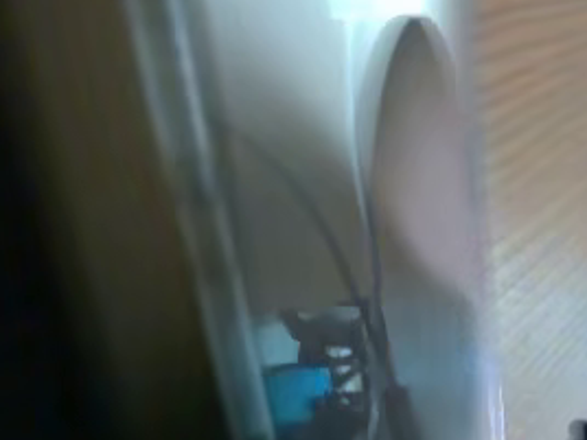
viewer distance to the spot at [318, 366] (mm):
91
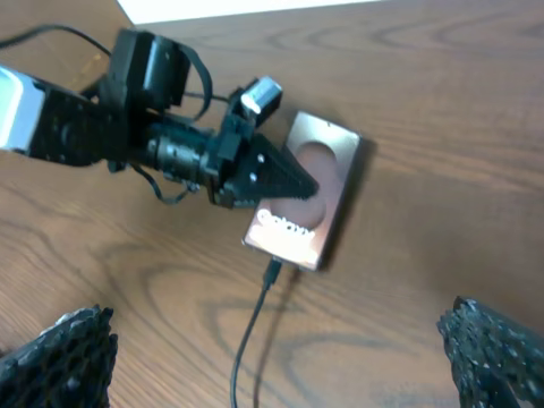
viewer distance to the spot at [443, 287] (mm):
318
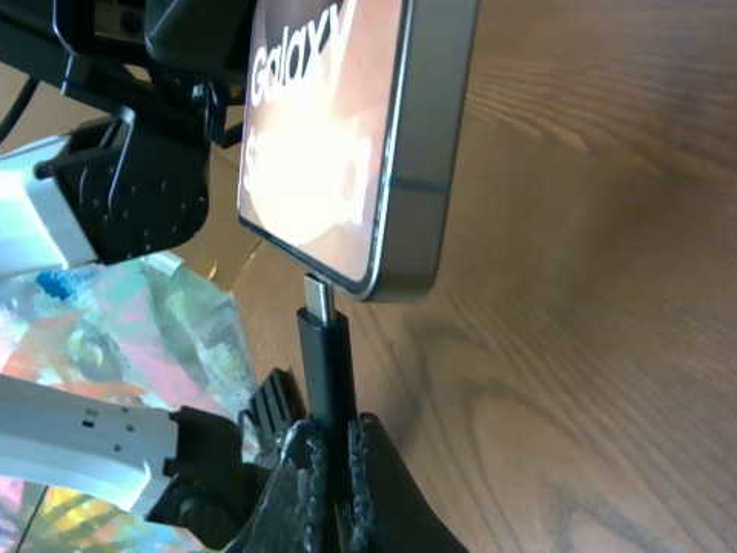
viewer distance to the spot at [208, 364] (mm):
985
